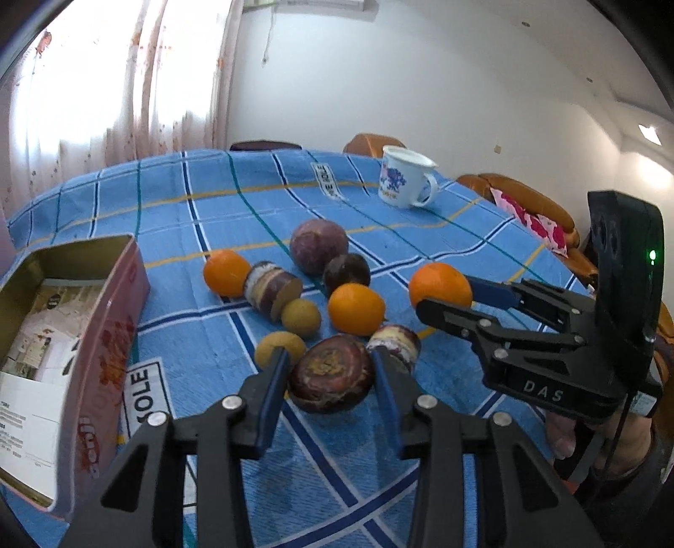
The camera sees the dark brown round fruit located at <333, 377> at a depth of 100 millimetres.
Measured from the camera, the yellowish fruit located at <300, 316> is 162 millimetres away.
To fit around the dark brown round fruit located at <333, 377>, the fingers should spread 39 millimetres.
